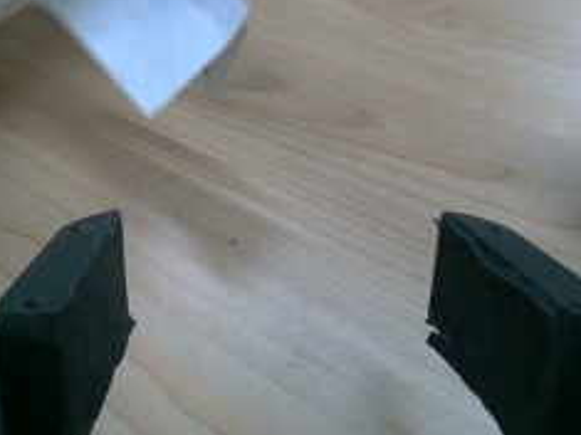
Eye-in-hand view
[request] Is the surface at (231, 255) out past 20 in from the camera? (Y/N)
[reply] N.
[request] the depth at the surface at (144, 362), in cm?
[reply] ~14.9 cm.
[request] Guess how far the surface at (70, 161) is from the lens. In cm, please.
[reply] ~18.7 cm.
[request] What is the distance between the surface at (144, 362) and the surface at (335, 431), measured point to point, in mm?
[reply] ~55 mm.
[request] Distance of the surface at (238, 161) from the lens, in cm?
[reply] ~18.3 cm.
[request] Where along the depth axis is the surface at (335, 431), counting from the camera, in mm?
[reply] ~139 mm.
